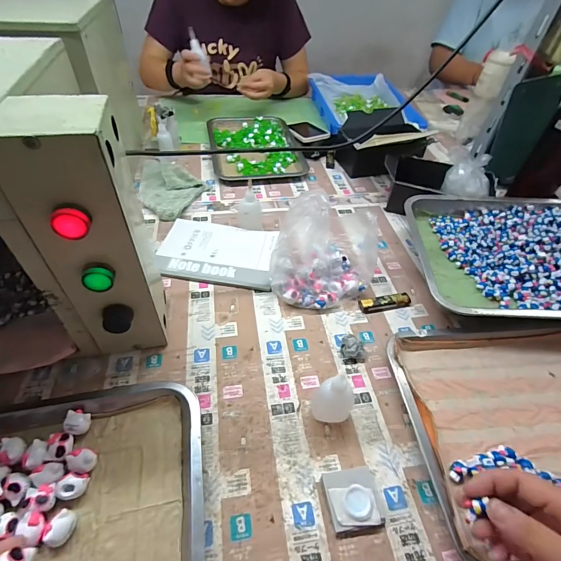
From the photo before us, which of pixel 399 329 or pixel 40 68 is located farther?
pixel 399 329

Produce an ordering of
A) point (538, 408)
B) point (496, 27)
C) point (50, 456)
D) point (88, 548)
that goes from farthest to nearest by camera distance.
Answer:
point (496, 27)
point (538, 408)
point (50, 456)
point (88, 548)

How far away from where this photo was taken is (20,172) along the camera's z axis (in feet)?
0.83

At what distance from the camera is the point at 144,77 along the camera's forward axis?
992mm

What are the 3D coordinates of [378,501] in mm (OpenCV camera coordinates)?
(97, 219, 334)

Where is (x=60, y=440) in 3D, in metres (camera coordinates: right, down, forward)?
(-0.216, 0.157, 0.331)

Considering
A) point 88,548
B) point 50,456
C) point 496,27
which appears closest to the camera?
point 88,548

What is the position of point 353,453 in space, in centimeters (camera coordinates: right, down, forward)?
(8.0, 18.8, 36.6)

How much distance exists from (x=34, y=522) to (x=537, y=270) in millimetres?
678

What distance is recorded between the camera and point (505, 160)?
65.4 centimetres

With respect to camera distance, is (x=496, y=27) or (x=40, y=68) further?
(x=496, y=27)

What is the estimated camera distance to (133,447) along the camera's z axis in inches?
13.81

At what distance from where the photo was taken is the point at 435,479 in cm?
33.6

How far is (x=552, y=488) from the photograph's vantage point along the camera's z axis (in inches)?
10.06

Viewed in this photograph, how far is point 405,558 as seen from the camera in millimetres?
307

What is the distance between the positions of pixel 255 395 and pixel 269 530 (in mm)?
131

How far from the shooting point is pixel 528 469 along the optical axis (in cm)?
35.3

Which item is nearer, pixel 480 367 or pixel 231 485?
pixel 231 485

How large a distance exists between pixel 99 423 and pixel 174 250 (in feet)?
0.92

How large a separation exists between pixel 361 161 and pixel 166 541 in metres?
0.70

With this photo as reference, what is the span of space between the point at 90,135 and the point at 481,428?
0.49 meters

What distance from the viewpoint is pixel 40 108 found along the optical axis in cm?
26.8

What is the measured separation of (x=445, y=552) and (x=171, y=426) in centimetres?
29.1
